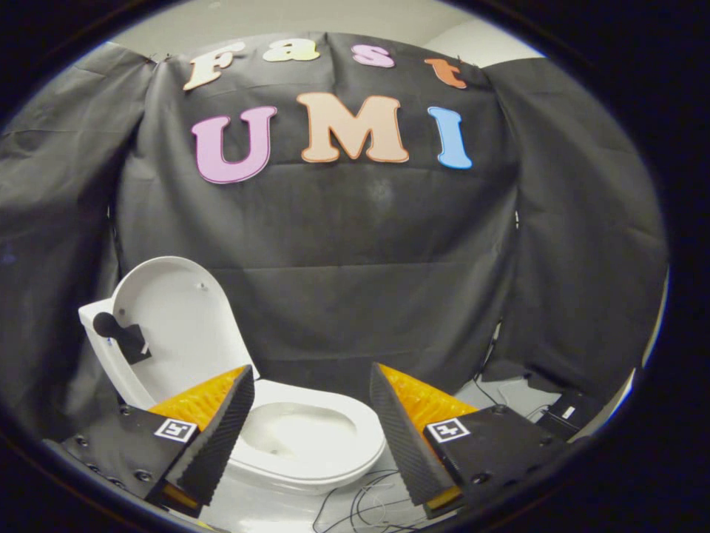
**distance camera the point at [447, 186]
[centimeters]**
approx. 76.9 cm

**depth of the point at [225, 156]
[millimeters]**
approx. 629 mm

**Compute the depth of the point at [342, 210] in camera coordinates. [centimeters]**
approx. 73.3 cm

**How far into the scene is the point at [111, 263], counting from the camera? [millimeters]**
approx. 492 mm

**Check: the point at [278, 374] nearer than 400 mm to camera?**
nope

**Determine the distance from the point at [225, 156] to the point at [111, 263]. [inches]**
approx. 22.6 in

